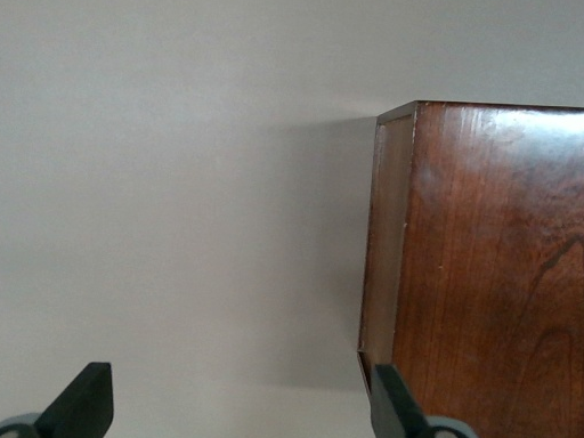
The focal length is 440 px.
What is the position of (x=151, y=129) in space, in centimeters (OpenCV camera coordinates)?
(-20.0, -12.7, 61.8)

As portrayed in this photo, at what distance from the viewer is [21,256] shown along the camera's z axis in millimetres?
651

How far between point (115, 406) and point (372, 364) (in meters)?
0.422

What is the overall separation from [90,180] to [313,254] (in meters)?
0.342

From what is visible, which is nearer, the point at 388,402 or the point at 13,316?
the point at 388,402

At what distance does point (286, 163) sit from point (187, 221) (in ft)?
0.546

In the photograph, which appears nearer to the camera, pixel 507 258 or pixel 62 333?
pixel 507 258

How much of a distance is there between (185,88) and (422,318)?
429mm

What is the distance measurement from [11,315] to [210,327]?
0.316 meters

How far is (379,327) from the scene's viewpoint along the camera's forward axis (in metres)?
0.513

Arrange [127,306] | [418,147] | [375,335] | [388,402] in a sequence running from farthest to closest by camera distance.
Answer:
[127,306]
[375,335]
[418,147]
[388,402]

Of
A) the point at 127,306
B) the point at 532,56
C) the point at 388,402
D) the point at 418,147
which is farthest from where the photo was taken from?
the point at 127,306

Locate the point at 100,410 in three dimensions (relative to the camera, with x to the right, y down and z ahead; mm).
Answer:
(-63, 63, 142)

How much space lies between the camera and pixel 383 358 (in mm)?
473

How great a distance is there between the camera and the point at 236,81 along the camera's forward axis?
0.605 metres

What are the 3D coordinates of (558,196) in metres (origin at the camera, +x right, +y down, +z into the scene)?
(0.240, -0.020, 0.409)

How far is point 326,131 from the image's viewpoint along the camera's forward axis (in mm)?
613

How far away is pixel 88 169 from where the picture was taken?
62.9cm

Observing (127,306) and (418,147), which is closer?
(418,147)

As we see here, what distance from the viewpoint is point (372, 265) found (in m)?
0.582

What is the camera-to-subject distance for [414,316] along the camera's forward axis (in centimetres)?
42.9

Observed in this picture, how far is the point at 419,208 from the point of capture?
41.3 cm

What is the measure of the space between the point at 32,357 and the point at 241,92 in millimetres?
527
